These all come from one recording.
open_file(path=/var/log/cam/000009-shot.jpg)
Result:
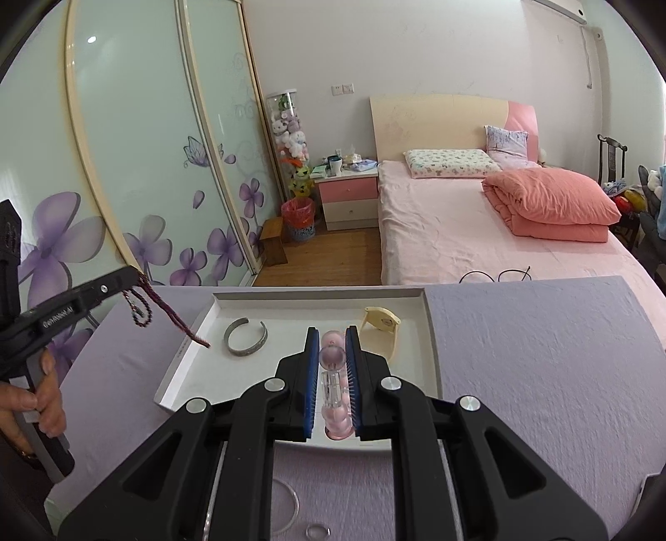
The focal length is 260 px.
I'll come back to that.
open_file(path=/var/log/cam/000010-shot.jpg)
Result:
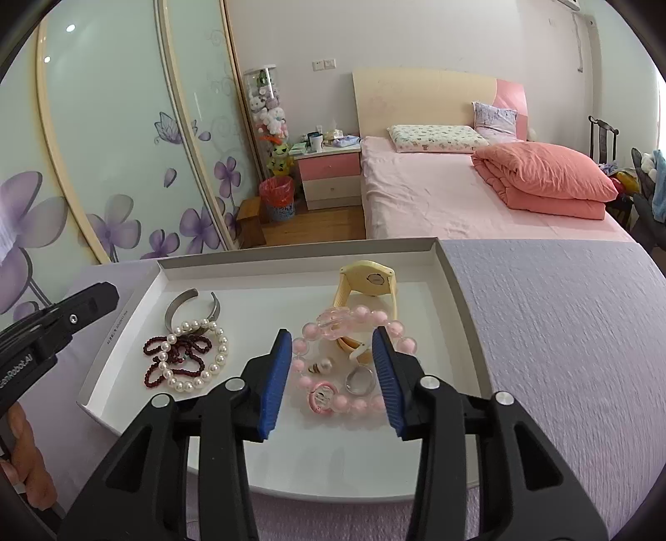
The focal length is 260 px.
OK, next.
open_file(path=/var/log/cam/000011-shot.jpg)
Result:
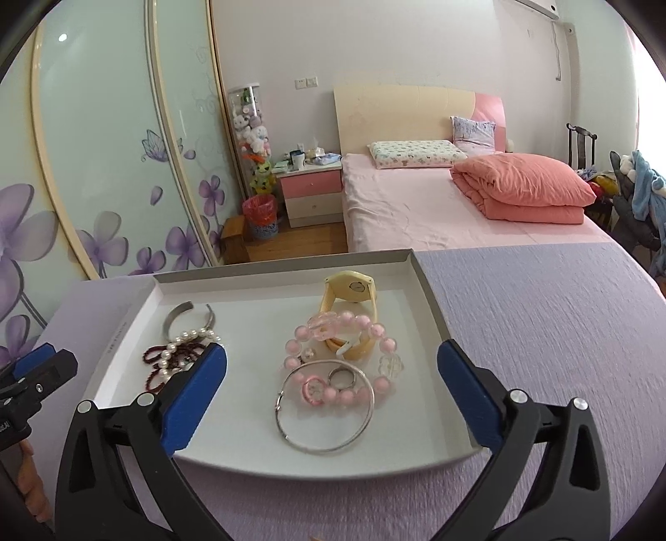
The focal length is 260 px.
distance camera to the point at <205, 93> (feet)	5
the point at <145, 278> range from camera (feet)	1
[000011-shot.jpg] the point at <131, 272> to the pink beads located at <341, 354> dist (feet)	4
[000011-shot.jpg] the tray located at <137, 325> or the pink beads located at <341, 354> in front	pink beads
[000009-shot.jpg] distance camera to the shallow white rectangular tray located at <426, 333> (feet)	1
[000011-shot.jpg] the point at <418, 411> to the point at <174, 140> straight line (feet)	5
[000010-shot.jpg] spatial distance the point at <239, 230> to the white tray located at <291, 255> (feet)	5
